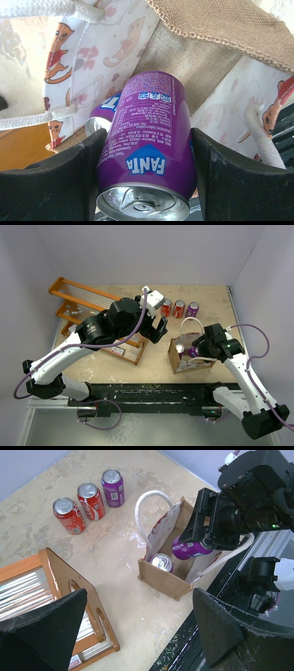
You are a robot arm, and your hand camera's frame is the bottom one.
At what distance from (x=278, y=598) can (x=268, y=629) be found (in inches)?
23.54

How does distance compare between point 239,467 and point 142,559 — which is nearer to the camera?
point 239,467

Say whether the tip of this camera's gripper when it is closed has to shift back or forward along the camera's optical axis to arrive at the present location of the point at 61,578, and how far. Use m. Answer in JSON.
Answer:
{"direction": "forward", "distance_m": 0.095}

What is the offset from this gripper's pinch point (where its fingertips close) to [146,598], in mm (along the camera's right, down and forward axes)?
(1, 81, 378)

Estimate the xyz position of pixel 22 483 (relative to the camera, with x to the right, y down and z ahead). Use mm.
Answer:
(-436, -272, 608)

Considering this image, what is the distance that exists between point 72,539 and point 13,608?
370 millimetres

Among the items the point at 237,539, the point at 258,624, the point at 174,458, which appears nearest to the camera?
the point at 258,624

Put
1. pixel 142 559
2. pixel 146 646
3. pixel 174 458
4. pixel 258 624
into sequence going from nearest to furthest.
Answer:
pixel 258 624 < pixel 142 559 < pixel 146 646 < pixel 174 458

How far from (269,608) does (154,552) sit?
0.386m

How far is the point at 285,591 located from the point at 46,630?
2.218ft

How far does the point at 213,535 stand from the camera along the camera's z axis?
33.1cm

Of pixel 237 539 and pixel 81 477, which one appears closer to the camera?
pixel 237 539

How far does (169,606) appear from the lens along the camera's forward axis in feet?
1.718

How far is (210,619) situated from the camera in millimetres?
101

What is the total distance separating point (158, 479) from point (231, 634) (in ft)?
2.227

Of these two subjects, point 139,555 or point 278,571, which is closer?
point 278,571

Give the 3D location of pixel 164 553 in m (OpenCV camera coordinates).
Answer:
(0.047, -0.027, 0.566)

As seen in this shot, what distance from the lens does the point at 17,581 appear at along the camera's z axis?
23.5cm

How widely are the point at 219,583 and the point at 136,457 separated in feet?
1.840

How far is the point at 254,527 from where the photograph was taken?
0.905 ft

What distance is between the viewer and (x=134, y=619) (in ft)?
1.658

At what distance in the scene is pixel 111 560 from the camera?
553mm

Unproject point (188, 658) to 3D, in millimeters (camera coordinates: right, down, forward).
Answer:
(107, 259, 481)

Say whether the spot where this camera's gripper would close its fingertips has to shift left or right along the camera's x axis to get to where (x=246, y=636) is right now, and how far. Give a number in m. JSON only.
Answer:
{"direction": "right", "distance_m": 0.042}

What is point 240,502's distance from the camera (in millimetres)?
242

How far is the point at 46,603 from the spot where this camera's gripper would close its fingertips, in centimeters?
15.2

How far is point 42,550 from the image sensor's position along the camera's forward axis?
0.232m
